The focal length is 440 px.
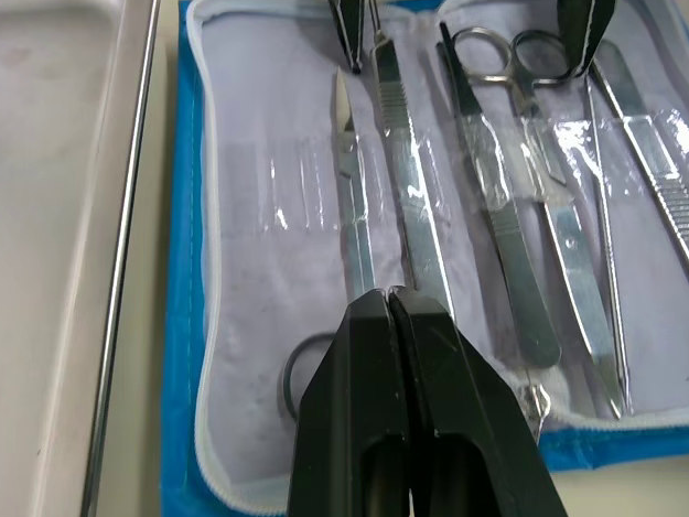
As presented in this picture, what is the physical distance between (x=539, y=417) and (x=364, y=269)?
0.057 m

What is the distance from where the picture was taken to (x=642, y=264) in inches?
4.79

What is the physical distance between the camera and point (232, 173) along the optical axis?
0.137 meters

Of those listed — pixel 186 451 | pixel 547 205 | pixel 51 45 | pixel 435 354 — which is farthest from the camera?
pixel 51 45

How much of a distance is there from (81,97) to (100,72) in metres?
0.013

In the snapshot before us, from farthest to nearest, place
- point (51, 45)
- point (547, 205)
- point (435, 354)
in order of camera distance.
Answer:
point (51, 45) > point (547, 205) > point (435, 354)

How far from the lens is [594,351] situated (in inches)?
4.35

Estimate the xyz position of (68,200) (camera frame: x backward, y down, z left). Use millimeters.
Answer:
(-141, -19, 91)

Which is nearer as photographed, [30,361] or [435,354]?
[435,354]

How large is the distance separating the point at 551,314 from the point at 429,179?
53 millimetres

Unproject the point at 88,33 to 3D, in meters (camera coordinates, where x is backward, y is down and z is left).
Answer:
(-0.172, -0.090, 0.103)

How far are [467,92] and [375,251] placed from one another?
0.069 m

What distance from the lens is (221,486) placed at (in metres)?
0.094

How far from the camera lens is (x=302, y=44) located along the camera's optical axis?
0.531 feet

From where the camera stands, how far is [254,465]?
0.099m

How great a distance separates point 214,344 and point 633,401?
107 millimetres

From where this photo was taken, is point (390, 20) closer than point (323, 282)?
No

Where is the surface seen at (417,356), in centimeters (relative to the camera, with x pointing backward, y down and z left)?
(-6.7, 1.5, -1.1)

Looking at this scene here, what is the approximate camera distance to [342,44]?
15.3cm

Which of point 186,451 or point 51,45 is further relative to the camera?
point 51,45

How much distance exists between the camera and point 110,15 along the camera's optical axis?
0.175 metres

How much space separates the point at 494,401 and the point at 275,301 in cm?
7.1

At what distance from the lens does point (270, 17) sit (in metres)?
0.166
